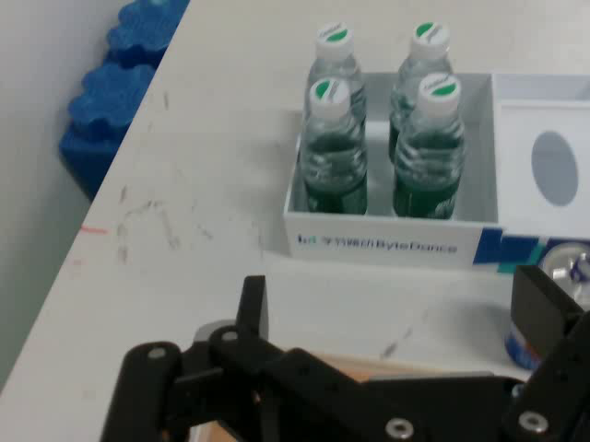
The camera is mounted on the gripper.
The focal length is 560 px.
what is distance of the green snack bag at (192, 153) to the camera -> Not in the image
Locate any box and estimate the distance from the camera (inches). -> (387, 241), 20.5 in
Where in the image can you see any bottles? -> (428, 164)
Depth to point (475, 217), please. -> ~22.4 in
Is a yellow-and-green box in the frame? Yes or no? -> No
